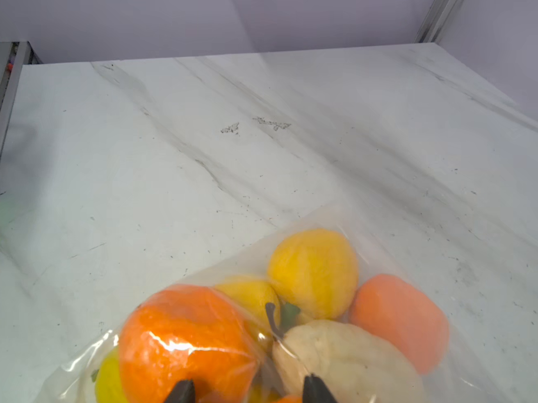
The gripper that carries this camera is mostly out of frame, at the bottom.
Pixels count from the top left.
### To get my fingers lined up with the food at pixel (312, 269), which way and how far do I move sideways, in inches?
right by 1.7 inches

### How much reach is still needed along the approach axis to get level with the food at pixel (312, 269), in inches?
3.2 inches

